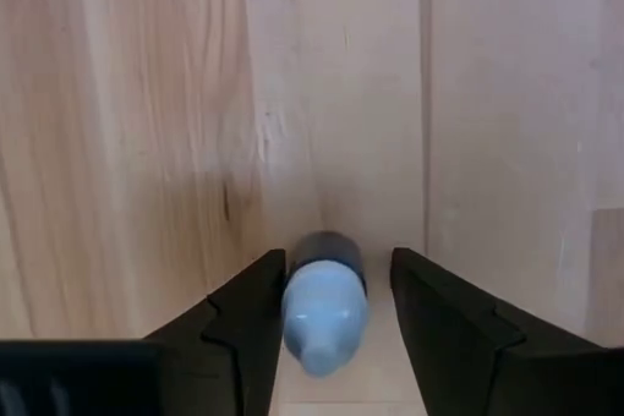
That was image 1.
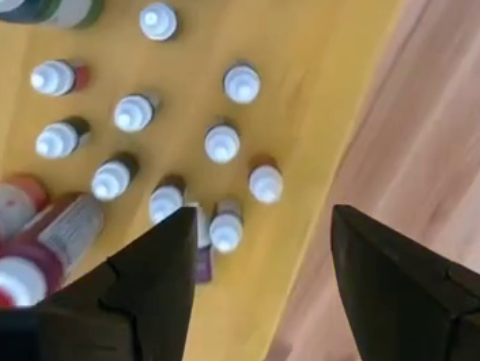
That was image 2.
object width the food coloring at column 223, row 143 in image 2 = 18 mm
